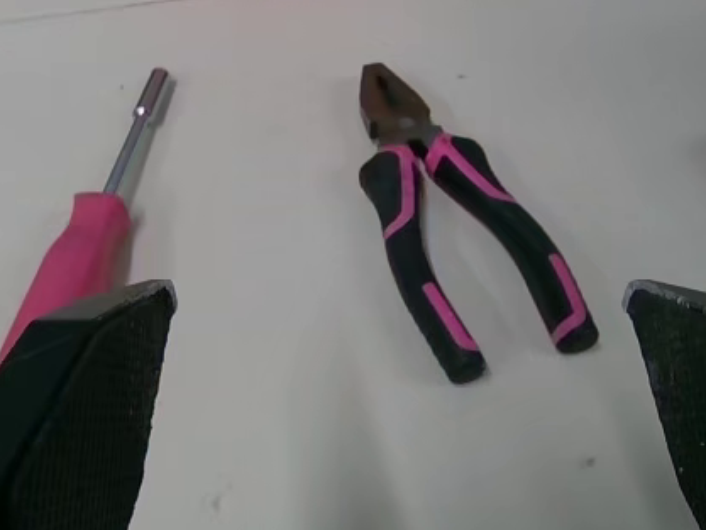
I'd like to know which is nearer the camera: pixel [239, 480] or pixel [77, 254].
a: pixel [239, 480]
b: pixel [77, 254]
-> a
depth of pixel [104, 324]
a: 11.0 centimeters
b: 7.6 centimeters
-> b
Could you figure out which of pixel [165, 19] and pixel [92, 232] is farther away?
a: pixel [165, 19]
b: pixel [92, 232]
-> a
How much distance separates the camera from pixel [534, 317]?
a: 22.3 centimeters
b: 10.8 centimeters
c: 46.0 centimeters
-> a
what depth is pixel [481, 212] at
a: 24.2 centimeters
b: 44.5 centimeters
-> a
